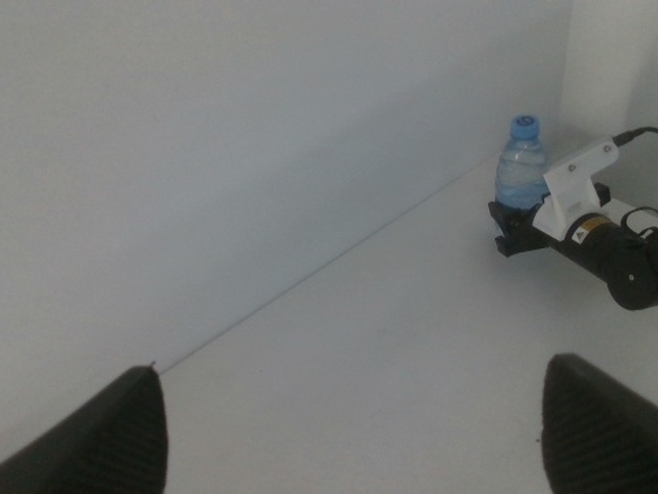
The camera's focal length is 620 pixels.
[request] Distance to the bottle at 521,163 exceeds distance to point 202,102 by how much in meters? Tell me briefly.
[reply] 0.135 m behind.
[request] Which object has the greater depth, point 187,150 or point 220,357? Tell me briefly.
[reply] That's point 220,357.
[request] Point 233,144 nearer to the lens than point 422,161? True or false?
[reply] true
[request] Tell me the distance from the camera to point 495,157. (Unit: meters) Tell me briefly.
[reply] I'd estimate 0.942 m.
[request] Report the point-to-point distance between the bottle at 521,163 and point 400,21. (Unit: meters) Tell me briefly.
[reply] About 0.213 m.
[request] In this picture, how far from the camera is point 400,21 in meters? Tell me briefly.
[reply] About 0.694 m from the camera.
